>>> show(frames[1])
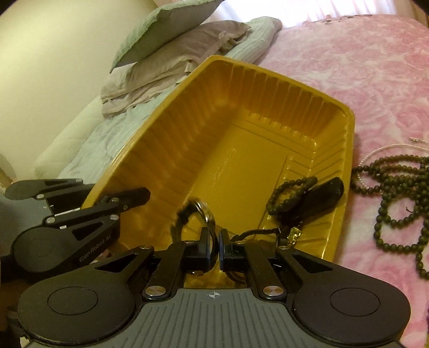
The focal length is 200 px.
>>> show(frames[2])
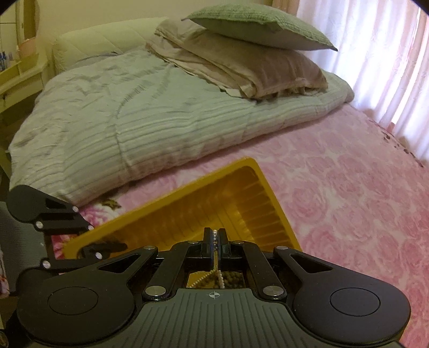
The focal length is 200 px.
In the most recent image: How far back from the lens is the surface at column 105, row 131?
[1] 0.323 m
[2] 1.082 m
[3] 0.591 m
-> [1] 0.323 m
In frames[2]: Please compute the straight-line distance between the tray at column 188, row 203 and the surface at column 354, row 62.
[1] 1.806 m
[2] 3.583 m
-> [1] 1.806 m
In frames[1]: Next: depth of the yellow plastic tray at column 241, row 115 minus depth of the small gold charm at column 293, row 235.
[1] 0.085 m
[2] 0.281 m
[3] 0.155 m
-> [1] 0.085 m
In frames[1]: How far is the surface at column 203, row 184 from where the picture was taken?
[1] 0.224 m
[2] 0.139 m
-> [1] 0.224 m
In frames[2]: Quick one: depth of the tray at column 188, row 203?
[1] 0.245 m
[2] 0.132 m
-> [1] 0.245 m
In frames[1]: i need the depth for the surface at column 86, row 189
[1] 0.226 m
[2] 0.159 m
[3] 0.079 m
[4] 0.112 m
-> [2] 0.159 m
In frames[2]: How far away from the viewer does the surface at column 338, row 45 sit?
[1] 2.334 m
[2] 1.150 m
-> [2] 1.150 m
